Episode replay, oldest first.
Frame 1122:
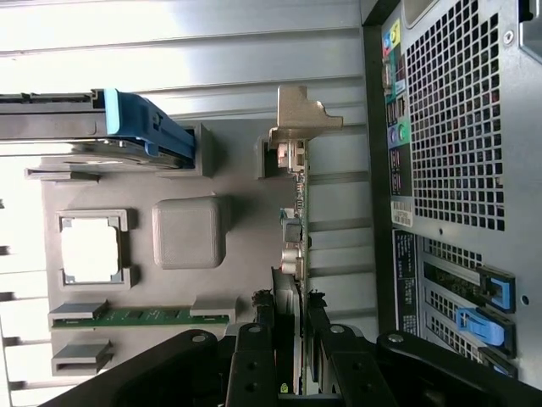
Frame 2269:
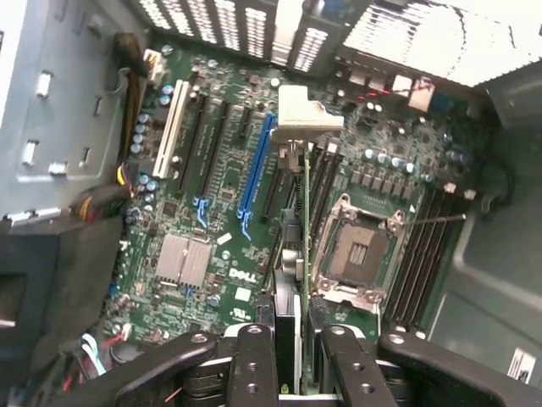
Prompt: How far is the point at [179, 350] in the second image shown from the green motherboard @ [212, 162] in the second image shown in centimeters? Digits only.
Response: 21.9

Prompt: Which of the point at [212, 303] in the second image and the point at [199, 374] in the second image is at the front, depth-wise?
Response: point at [199, 374] in the second image

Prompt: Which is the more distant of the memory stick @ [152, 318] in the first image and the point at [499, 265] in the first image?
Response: memory stick @ [152, 318] in the first image

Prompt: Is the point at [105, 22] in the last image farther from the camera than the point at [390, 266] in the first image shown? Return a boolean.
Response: False

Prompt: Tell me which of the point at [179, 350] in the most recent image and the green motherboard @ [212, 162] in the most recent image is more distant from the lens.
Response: green motherboard @ [212, 162] in the most recent image

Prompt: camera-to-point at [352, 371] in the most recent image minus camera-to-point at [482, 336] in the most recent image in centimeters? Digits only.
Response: -18.1

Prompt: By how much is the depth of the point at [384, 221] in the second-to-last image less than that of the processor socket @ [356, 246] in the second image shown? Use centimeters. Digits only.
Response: 4.9

